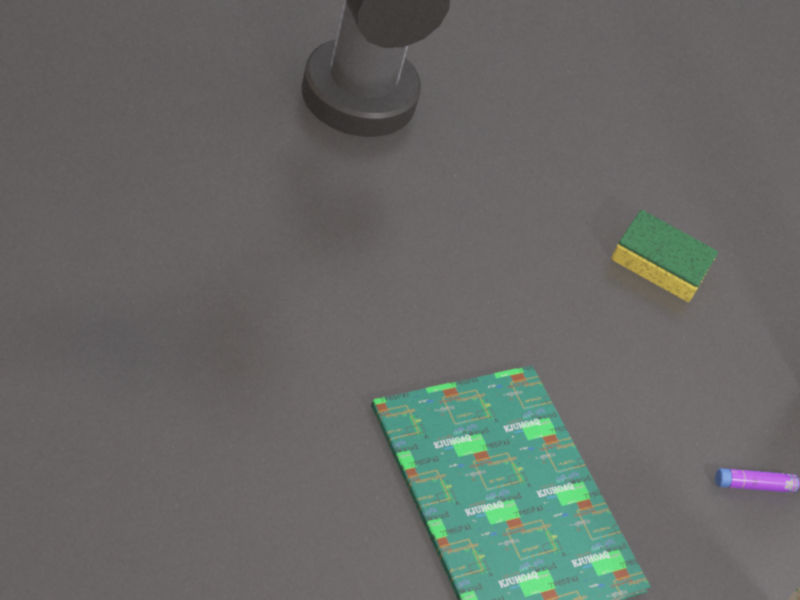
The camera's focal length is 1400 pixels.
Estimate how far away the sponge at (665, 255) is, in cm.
141.6
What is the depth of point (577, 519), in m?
1.230
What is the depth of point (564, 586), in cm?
118.4
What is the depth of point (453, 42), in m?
1.627
